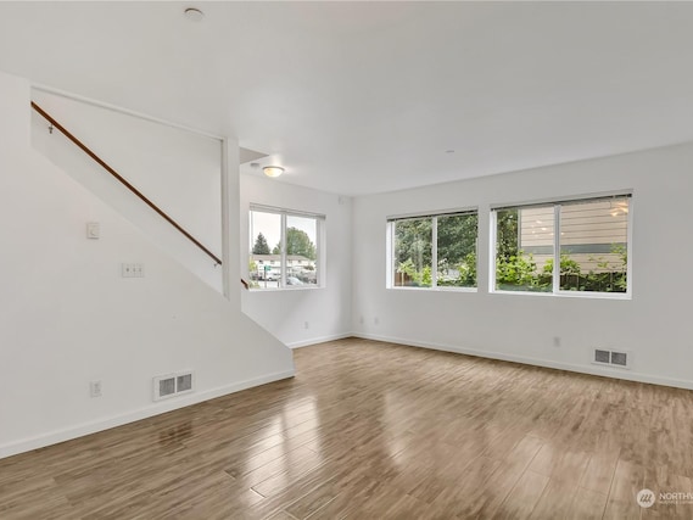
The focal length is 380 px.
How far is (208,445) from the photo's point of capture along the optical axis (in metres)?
2.71

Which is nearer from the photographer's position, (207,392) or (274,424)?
(274,424)

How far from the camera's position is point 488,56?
2393 mm

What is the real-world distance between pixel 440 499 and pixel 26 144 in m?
3.49

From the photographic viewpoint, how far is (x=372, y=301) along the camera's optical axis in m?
6.74

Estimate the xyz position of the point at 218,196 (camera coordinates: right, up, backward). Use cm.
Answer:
(-158, 78, -467)

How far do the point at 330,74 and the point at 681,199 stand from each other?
13.0ft

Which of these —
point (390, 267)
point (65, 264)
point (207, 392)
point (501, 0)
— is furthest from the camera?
point (390, 267)

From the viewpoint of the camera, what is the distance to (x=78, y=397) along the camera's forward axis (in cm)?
279

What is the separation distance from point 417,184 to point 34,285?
4.84 metres

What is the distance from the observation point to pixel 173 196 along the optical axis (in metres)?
4.20

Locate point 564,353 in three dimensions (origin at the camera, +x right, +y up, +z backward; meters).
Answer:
(2.68, -1.15, -4.77)

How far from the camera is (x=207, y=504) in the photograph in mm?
2035

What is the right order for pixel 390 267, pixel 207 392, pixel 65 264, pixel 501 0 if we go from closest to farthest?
pixel 501 0 → pixel 65 264 → pixel 207 392 → pixel 390 267

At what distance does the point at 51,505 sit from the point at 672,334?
215 inches

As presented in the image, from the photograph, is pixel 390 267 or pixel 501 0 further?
pixel 390 267

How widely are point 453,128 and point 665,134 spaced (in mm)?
2105

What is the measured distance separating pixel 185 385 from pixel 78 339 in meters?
1.01

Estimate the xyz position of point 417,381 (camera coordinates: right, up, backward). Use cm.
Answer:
(78, -135, -427)

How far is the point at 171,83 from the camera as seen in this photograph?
2713 millimetres

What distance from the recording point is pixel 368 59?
2402 mm

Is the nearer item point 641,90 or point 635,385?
point 641,90

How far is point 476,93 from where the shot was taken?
288 centimetres
